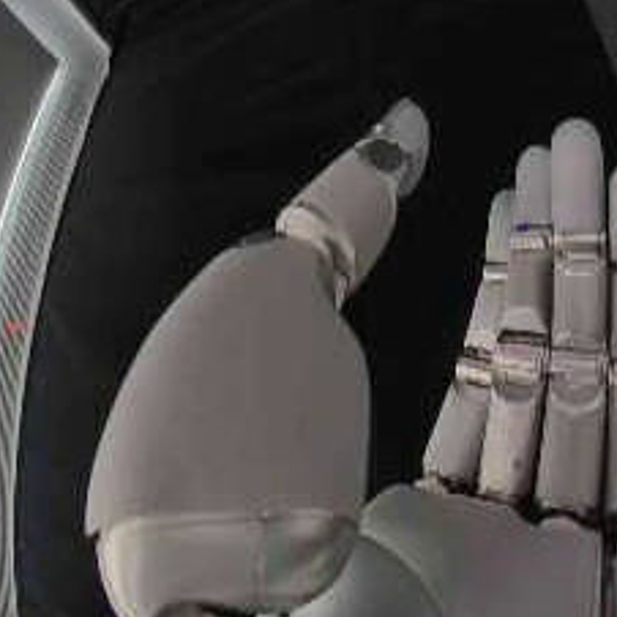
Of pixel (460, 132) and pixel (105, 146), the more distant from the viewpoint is pixel (105, 146).
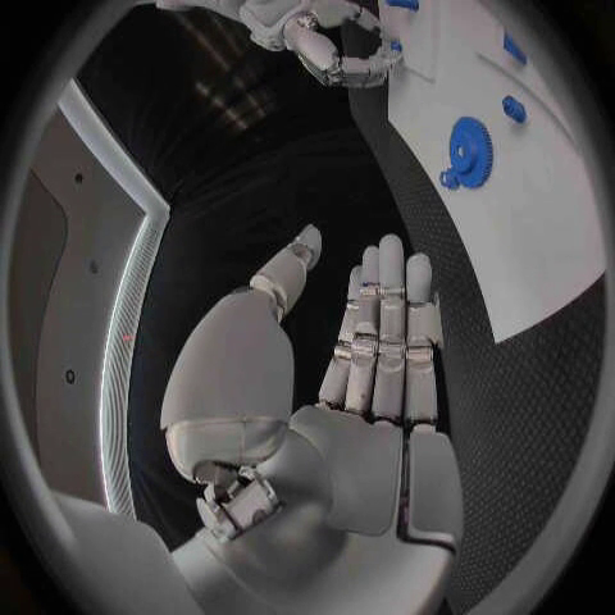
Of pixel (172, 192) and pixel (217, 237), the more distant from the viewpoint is pixel (172, 192).
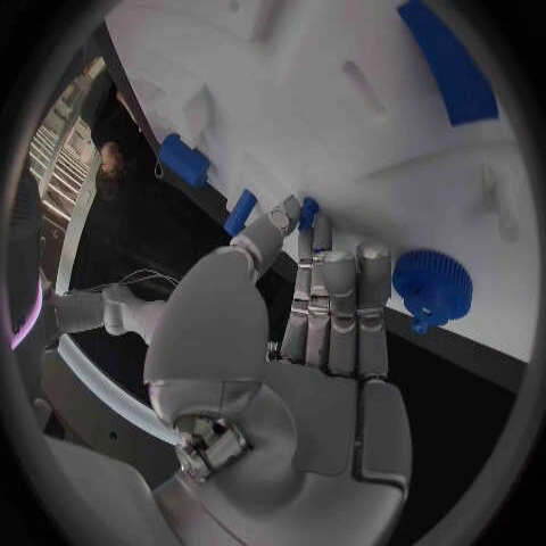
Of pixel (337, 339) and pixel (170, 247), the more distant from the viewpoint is pixel (170, 247).
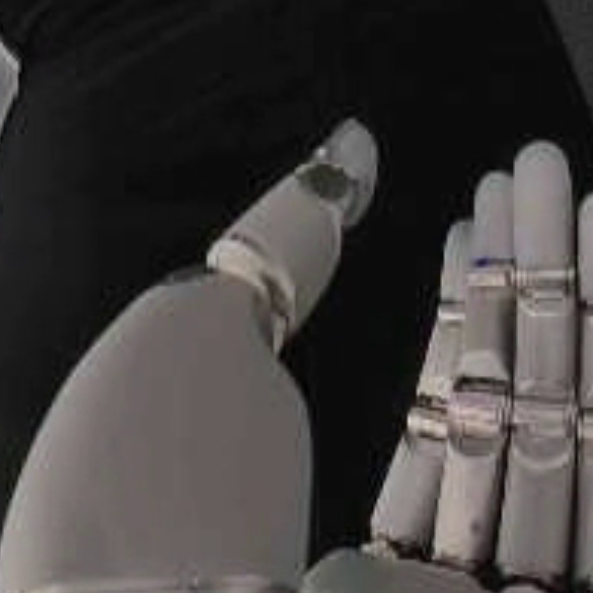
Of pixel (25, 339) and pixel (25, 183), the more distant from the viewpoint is pixel (25, 183).
